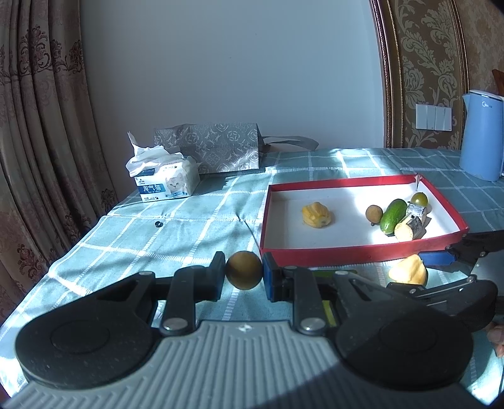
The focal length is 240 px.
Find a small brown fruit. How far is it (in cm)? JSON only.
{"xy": [244, 273], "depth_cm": 12.5}
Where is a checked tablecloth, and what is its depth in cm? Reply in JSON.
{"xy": [188, 226], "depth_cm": 40.6}
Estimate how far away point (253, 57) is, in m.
0.721
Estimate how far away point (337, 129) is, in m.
0.774
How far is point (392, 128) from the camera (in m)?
0.645
